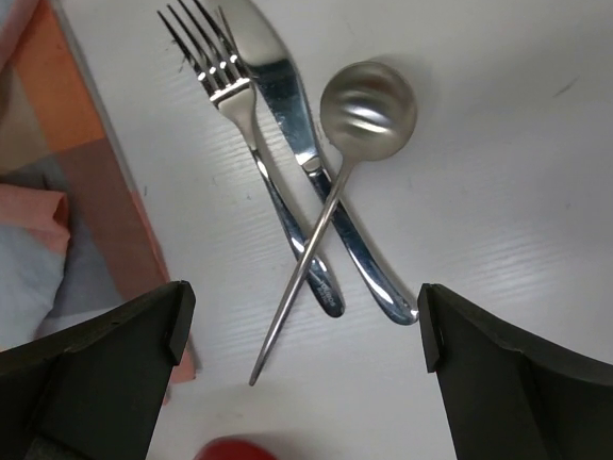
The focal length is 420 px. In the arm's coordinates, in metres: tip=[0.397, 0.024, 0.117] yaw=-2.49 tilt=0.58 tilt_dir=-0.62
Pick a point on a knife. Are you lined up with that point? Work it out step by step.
Knife: at (262, 50)
Going straight down, the gripper lands at: (343, 220)
Error right in the picture ≈ -0.044 m
Error up in the picture ≈ 0.090 m
Picture right, in the arm's axes = (cos(yaw), sin(yaw)) = (cos(-2.49), sin(-2.49)) = (-0.795, -0.606)
Picture up, in the arm's axes = (-sin(yaw), cos(yaw)) = (0.606, -0.795)
Move = error right × picture right + error up × picture up = -0.044 × (-0.795, -0.606) + 0.090 × (0.606, -0.795) = (0.090, -0.045) m
New position = tip + move = (0.397, 0.024) + (0.090, -0.045) = (0.487, -0.021) m
Length of the move = √(0.090² + (-0.045)²) = 0.101 m
Lined up (within 0.02 m)? 0.101 ≥ 0.02, so no
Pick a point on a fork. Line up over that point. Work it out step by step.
Fork: at (227, 82)
Going straight down, the gripper lands at: (343, 220)
Error right in the picture ≈ -0.065 m
Error up in the picture ≈ 0.075 m
Picture right, in the arm's axes = (cos(yaw), sin(yaw)) = (cos(-2.49), sin(-2.49)) = (-0.795, -0.606)
Picture up, in the arm's axes = (-sin(yaw), cos(yaw)) = (0.606, -0.795)
Move = error right × picture right + error up × picture up = -0.065 × (-0.795, -0.606) + 0.075 × (0.606, -0.795) = (0.097, -0.020) m
New position = tip + move = (0.397, 0.024) + (0.097, -0.020) = (0.494, 0.004) m
Length of the move = √(0.097² + (-0.020)²) = 0.099 m
Lined up before moving (within 0.02 m)? 0.099 ≥ 0.02, so no
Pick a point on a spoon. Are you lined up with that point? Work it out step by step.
Spoon: at (368, 108)
Going straight down, the gripper lands at: (343, 220)
Error right in the picture ≈ 0.014 m
Error up in the picture ≈ 0.061 m
Picture right, in the arm's axes = (cos(yaw), sin(yaw)) = (cos(-2.49), sin(-2.49)) = (-0.795, -0.606)
Picture up, in the arm's axes = (-sin(yaw), cos(yaw)) = (0.606, -0.795)
Move = error right × picture right + error up × picture up = 0.014 × (-0.795, -0.606) + 0.061 × (0.606, -0.795) = (0.026, -0.057) m
New position = tip + move = (0.397, 0.024) + (0.026, -0.057) = (0.423, -0.033) m
Length of the move = √(0.026² + (-0.057)²) = 0.063 m
Lined up (within 0.02 m)? 0.063 ≥ 0.02, so no
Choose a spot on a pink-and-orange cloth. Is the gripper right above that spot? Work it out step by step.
Pink-and-orange cloth: at (63, 247)
Going straight down, the gripper lands at: (343, 220)
Error right in the picture ≈ -0.180 m
Error up in the picture ≈ -0.024 m
Picture right, in the arm's axes = (cos(yaw), sin(yaw)) = (cos(-2.49), sin(-2.49)) = (-0.795, -0.606)
Picture up, in the arm's axes = (-sin(yaw), cos(yaw)) = (0.606, -0.795)
Move = error right × picture right + error up × picture up = -0.180 × (-0.795, -0.606) + (-0.024) × (0.606, -0.795) = (0.129, 0.128) m
New position = tip + move = (0.397, 0.024) + (0.129, 0.128) = (0.526, 0.152) m
Length of the move = √(0.129² + 0.128²) = 0.182 m
Lined up (within 0.02 m)? 0.182 ≥ 0.02, so no
